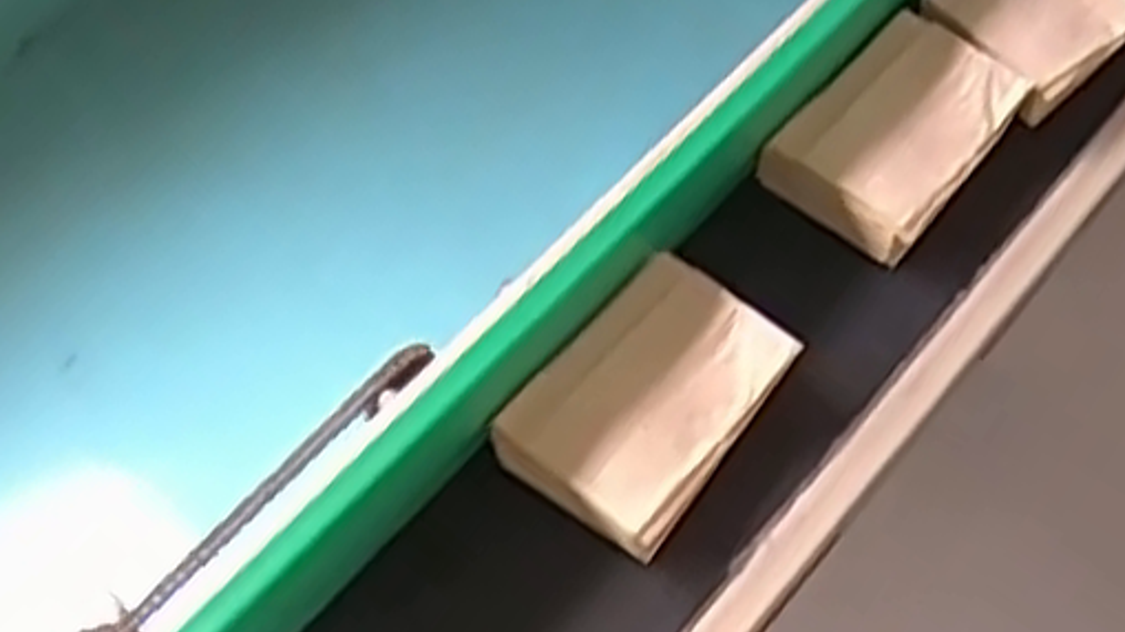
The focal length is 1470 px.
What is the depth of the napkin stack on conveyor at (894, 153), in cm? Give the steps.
Edge pixels: (968, 42), (820, 224)
True size ~ 10.3 cm
Apparent size = sqrt((968 - 820)**2 + (224 - 42)**2) = 235 px
Distance = focal length * true size / apparent size = 1470 * 10.3 / 235 = 64.4 cm
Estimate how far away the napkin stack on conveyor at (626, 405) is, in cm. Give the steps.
Edge pixels: (720, 284), (560, 508)
True size ~ 10.6 cm
Apparent size = sqrt((720 - 560)**2 + (508 - 284)**2) = 275 px
Distance = focal length * true size / apparent size = 1470 * 10.6 / 275 = 56.7 cm
